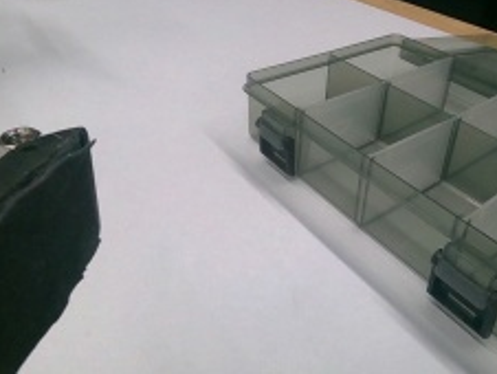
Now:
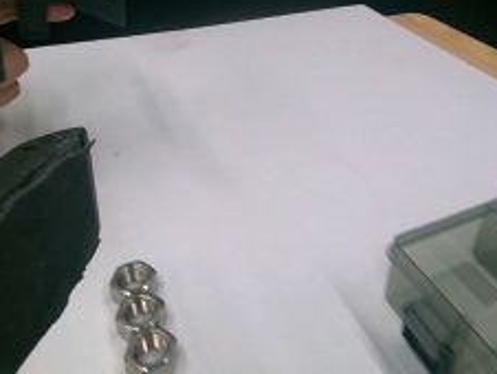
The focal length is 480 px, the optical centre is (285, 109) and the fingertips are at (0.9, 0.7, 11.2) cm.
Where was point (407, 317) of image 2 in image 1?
[259, 129]
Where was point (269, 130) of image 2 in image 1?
[155, 46]
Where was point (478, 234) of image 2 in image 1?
[327, 76]
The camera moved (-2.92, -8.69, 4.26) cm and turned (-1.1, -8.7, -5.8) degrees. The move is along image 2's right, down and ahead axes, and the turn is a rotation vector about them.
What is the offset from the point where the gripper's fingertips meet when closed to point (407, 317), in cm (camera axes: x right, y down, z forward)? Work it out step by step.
In image 1: (259, 129)
Lens distortion: small
With the camera's turn undone = (259, 129) rotated by (1.1, 8.7, 5.8) degrees = (331, 121)
Shift in y = 121 - 317 = -196 px
Pixels from centre = 121 - 109 = 12 px
Depth = (focal length * move down - pixels from centre * move ahead) / shift = (480 * (-8.69) - 12 * 4.26) / (-196) = (-4171.2 - 51.12) / (-196) = -4222.32 / (-196) = 21.5 cm
Right of the camera = (x - centre x) * depth / focal length = (407 - 285) * 21.5 / 480 = 5.5 cm
Down from the camera = (y - centre y) * depth / focal length = (317 - 109) * 21.5 / 480 = 9.3 cm
From the fingertips = (right, down, depth) - fingertips = (5.5, 9.3, 21.5) - (0.9, 0.7, 11.2) = (4.6, 8.6, 10.3) cm
Would closing now pinch that exact spot? no
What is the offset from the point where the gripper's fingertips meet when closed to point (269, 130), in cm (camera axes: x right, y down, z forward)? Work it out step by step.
In image 1: (155, 46)
Lens distortion: small
With the camera's turn undone = (155, 46) rotated by (1.1, 8.7, 5.8) degrees = (238, 30)
Shift in y = 30 - 130 = -100 px
Pixels from centre = 30 - 109 = -79 px
Depth = (focal length * move down - pixels from centre * move ahead) / shift = (480 * (-8.69) - (-79) * 4.26) / (-100) = (-4171.2 - (-336.54)) / (-100) = -3834.66 / (-100) = 38.3 cm
Right of the camera = (x - centre x) * depth / focal length = (269 - 285) * 38.3 / 480 = -1.3 cm
Down from the camera = (y - centre y) * depth / focal length = (130 - 109) * 38.3 / 480 = 1.7 cm
From the fingertips = (right, down, depth) - fingertips = (-1.3, 1.7, 38.3) - (0.9, 0.7, 11.2) = (-2.2, 1.0, 27.1) cm
Would closing now pinch that exact spot? no
